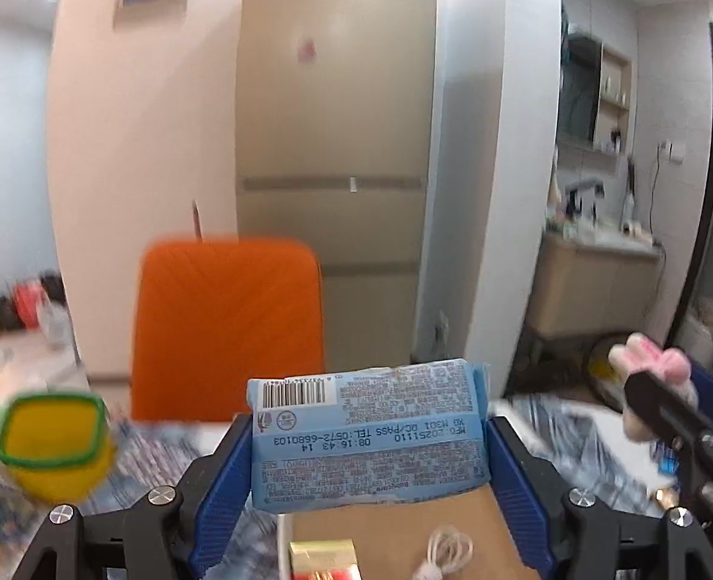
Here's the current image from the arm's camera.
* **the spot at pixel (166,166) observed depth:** 128 cm
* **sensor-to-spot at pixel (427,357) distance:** 168 cm
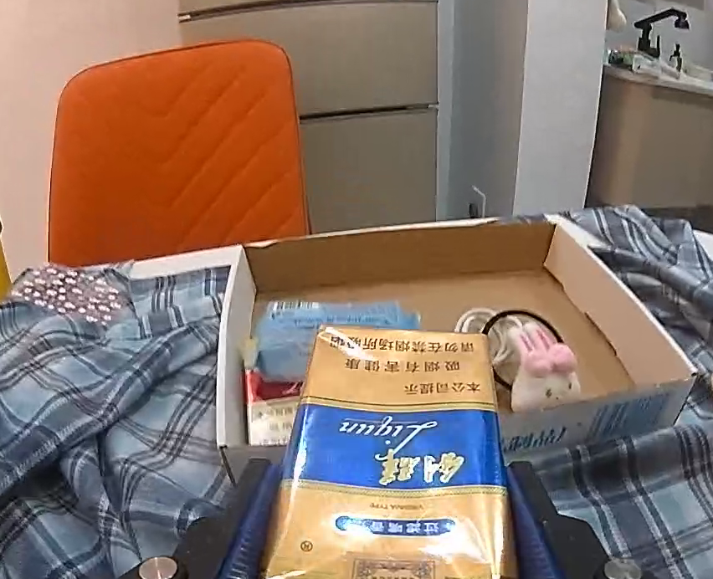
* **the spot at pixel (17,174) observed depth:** 136 cm
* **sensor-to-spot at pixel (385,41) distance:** 96 cm
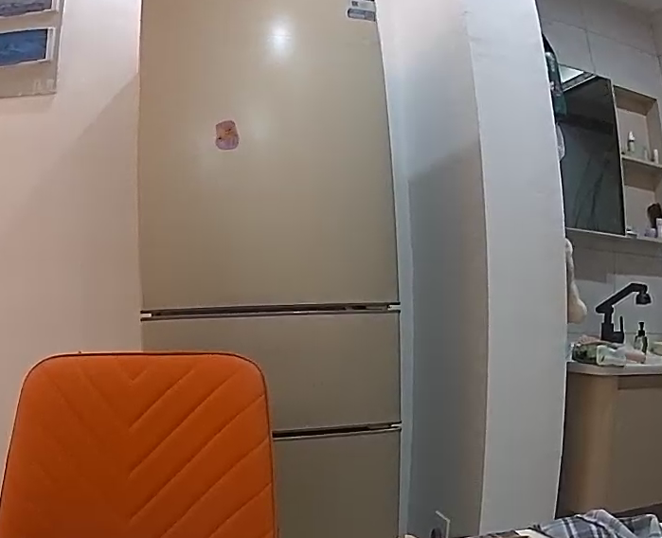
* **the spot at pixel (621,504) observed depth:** 140 cm
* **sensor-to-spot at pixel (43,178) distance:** 150 cm
